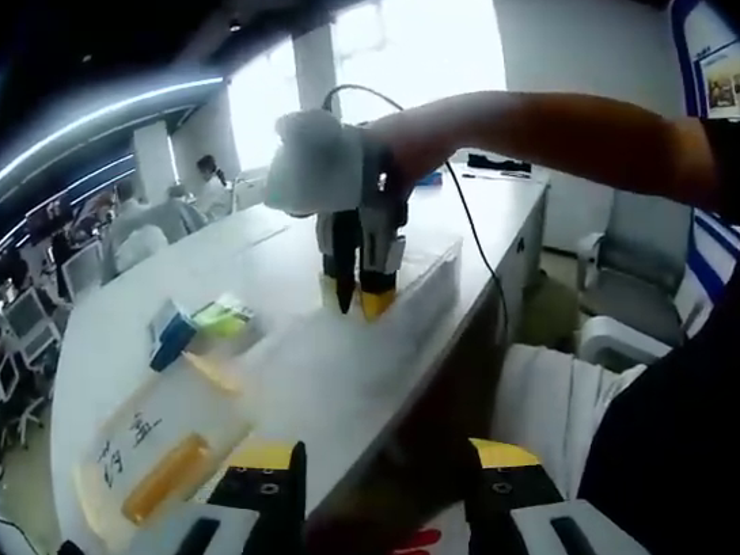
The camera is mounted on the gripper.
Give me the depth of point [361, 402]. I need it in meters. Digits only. 0.235
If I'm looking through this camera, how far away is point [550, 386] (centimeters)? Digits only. 33.3
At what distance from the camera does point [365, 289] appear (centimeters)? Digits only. 25.1
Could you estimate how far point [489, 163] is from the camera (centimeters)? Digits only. 143.5
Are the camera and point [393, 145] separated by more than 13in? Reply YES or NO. NO
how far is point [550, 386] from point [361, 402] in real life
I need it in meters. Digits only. 0.290
